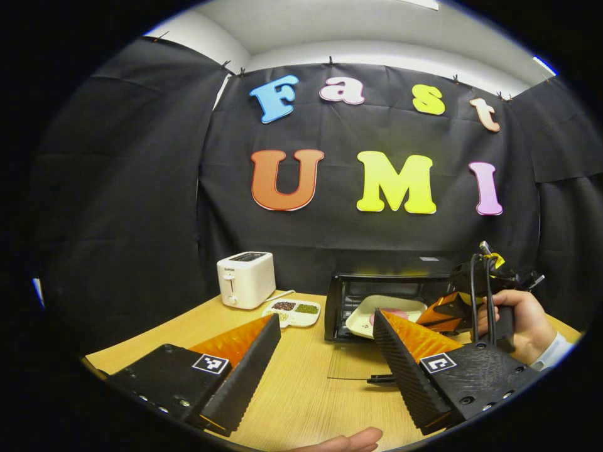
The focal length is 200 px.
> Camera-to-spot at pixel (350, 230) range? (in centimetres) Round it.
approximately 75 centimeters
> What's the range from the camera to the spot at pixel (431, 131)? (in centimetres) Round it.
approximately 68 centimeters
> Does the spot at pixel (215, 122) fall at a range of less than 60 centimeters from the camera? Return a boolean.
false
